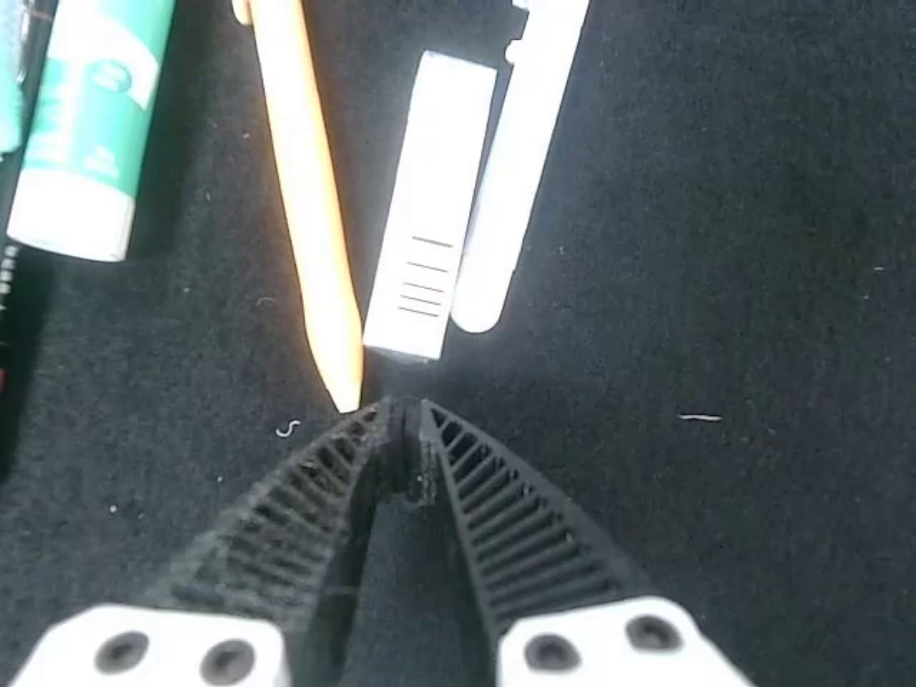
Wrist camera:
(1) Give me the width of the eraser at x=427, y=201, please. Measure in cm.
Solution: 1.6 cm.
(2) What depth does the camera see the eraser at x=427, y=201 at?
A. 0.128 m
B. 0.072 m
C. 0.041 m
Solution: A.
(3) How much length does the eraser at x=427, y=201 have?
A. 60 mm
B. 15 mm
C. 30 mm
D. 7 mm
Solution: A.
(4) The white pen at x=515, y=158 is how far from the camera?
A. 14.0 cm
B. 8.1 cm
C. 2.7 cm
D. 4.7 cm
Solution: A.
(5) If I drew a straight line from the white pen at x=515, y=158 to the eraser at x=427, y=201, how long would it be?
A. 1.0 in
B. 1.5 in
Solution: A.
